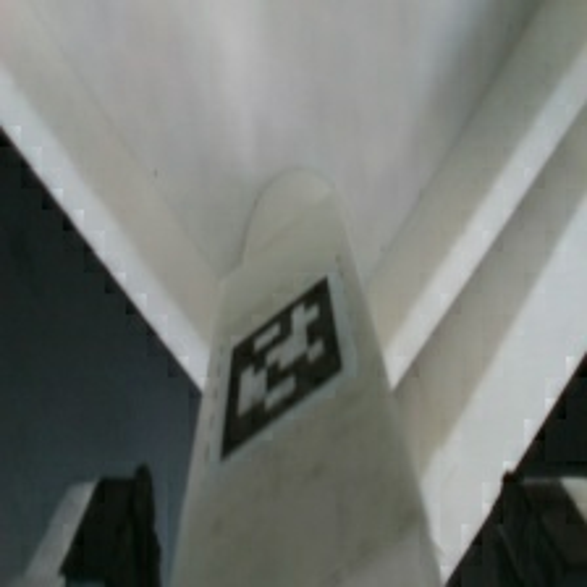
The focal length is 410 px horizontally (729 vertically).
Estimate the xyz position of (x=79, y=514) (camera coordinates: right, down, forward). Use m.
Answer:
(-0.038, 0.022, 0.073)

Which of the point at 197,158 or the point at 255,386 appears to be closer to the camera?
the point at 255,386

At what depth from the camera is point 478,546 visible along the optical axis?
161 mm

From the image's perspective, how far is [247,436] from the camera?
0.061m

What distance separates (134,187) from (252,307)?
0.045m

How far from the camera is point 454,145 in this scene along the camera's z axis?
0.123 m

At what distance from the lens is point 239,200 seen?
0.405 ft

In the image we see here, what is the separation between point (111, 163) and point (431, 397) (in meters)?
0.097

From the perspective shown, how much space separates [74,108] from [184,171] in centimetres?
2.9

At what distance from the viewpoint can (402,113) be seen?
0.120 metres

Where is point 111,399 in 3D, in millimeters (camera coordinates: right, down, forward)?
(-63, 21, 141)

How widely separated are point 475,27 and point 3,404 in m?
0.163

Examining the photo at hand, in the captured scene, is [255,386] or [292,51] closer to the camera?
[255,386]

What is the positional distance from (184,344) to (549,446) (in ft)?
0.433

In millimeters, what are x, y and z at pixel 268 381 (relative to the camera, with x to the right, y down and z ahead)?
(-5, 8, 67)

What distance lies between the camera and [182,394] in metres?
0.142

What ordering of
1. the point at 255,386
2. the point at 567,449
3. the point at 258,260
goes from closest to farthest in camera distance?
the point at 255,386, the point at 258,260, the point at 567,449

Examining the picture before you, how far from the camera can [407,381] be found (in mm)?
135

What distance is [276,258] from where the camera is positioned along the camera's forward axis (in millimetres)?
94

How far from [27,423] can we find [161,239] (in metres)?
0.073

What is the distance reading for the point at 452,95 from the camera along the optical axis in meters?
0.120

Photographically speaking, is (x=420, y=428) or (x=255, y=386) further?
(x=420, y=428)

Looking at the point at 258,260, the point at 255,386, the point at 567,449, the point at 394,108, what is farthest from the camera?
the point at 567,449
